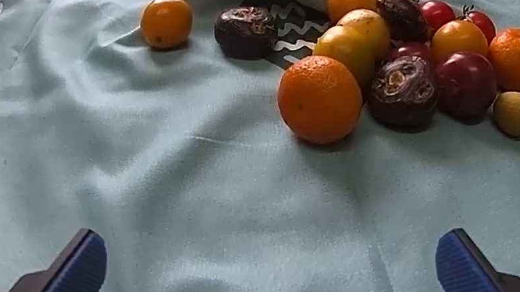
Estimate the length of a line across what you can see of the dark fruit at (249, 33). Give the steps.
True size ~ 4.2 cm
Edges: (214, 33), (277, 33)
Apparent size = 277 - 214 = 63 px
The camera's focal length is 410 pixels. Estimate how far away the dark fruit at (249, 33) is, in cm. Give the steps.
Depth = focal length * true size / apparent size = 410 * 4.2 / 63 = 27.3 cm
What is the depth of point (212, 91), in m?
0.244
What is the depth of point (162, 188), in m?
0.191
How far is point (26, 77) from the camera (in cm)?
26.4
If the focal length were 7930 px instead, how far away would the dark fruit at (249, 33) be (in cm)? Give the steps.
Depth = focal length * true size / apparent size = 7930 * 4.2 / 63 = 528.7 cm
